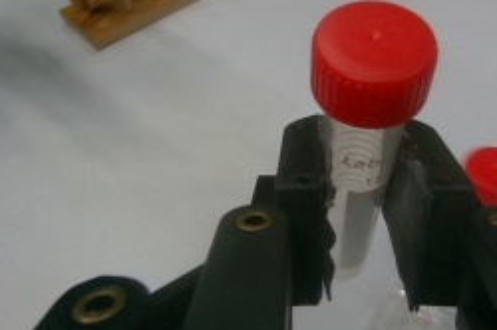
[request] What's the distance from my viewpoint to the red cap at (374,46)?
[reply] It's about 6.4 cm away.
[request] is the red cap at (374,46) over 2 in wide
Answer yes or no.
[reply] no
